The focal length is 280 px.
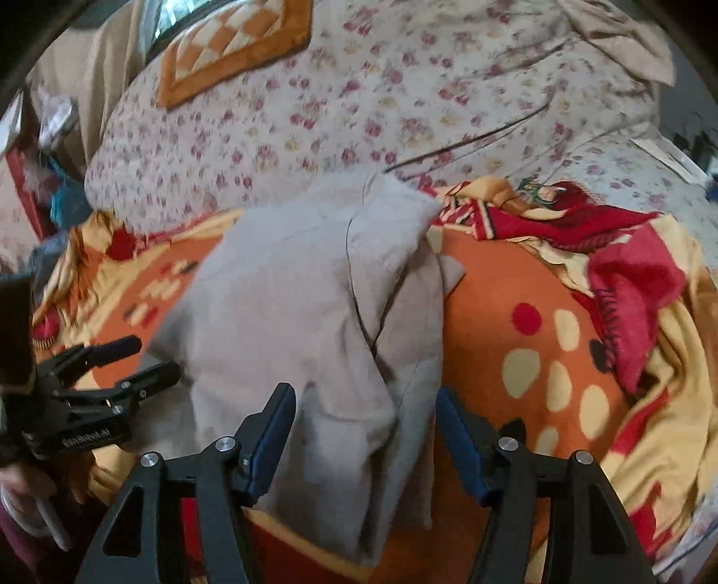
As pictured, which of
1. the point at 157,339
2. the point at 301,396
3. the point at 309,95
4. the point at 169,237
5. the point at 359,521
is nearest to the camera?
the point at 359,521

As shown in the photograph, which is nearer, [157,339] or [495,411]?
[495,411]

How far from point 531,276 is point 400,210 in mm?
148

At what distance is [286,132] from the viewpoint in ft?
1.287

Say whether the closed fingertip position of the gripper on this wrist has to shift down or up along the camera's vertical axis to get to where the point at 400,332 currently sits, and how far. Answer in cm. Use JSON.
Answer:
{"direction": "up", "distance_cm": 2.9}

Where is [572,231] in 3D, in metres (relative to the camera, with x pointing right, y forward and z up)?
(0.246, 0.242, 0.101)

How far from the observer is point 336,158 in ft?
1.287

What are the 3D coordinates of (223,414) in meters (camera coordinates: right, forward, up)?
(-0.078, 0.136, -0.055)

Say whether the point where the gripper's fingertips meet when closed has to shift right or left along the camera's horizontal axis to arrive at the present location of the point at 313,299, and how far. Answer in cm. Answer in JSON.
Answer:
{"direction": "left", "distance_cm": 2.5}

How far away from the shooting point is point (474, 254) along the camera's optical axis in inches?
10.20

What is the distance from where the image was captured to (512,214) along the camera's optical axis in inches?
11.49

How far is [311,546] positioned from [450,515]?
0.281 feet

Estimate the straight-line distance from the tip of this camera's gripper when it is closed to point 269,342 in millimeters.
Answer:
56

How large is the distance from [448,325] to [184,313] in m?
0.206

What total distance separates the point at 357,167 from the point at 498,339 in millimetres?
344

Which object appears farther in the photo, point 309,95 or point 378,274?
point 309,95

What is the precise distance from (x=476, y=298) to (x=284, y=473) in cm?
19.4

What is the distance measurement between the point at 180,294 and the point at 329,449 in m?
0.316

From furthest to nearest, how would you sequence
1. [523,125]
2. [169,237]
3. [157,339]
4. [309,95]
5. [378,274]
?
[169,237] → [309,95] → [523,125] → [157,339] → [378,274]

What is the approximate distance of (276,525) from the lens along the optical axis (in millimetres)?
135

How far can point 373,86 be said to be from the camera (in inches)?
13.58

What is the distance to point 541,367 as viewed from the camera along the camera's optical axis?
0.156m

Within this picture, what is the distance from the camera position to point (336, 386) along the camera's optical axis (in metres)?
0.116

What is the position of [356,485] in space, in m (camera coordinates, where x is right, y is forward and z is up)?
(-0.002, 0.089, -0.062)

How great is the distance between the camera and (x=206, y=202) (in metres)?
0.470

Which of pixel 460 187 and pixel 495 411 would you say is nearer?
pixel 495 411

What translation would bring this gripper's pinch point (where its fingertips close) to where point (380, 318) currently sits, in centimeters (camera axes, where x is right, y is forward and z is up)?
(0.9, 1.4, 3.6)
